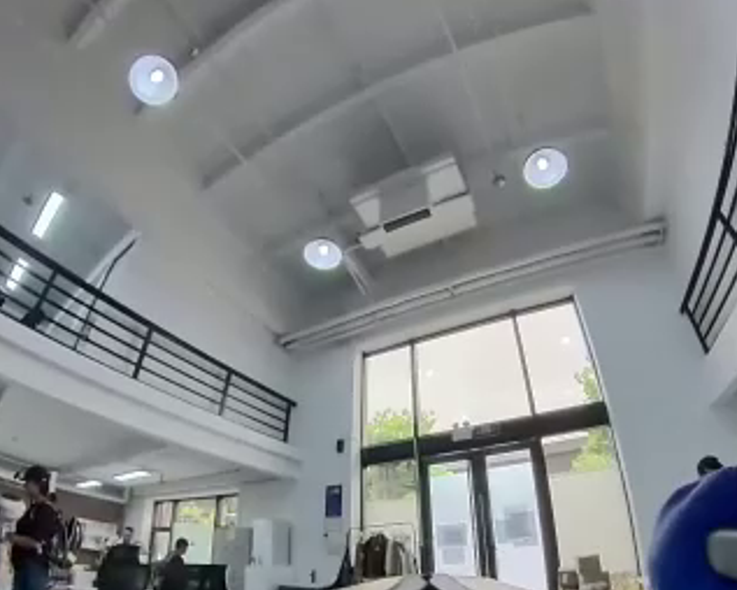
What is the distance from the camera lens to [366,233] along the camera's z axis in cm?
527.5

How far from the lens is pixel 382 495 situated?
4.457 meters

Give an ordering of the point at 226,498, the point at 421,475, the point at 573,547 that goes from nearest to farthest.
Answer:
the point at 573,547 → the point at 421,475 → the point at 226,498

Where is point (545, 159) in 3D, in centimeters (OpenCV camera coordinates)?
(204.3, -174.2, 401.0)

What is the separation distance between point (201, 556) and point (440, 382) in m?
5.442

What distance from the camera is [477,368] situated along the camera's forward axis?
16.443 ft

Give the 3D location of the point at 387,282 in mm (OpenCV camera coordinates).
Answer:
(312, -223, 6128)

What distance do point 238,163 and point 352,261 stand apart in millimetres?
2214

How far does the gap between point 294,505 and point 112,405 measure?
3.030 metres

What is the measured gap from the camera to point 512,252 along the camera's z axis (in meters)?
5.279

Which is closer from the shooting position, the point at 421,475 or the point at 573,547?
the point at 573,547

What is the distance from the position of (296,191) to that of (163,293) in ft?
7.814

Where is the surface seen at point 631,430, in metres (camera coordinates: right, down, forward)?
(3.092, 1.441, 3.210)

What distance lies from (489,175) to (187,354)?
16.192ft

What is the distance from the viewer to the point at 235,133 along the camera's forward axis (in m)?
4.900

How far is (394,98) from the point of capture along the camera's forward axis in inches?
177.29

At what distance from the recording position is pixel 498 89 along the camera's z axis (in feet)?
13.918

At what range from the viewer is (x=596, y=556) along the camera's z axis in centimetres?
232.8

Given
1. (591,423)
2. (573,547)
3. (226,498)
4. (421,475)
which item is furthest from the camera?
(226,498)

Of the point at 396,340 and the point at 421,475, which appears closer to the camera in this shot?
the point at 421,475

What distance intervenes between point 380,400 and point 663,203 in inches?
203.68

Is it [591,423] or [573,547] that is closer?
[573,547]

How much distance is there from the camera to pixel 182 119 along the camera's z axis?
4.708 meters
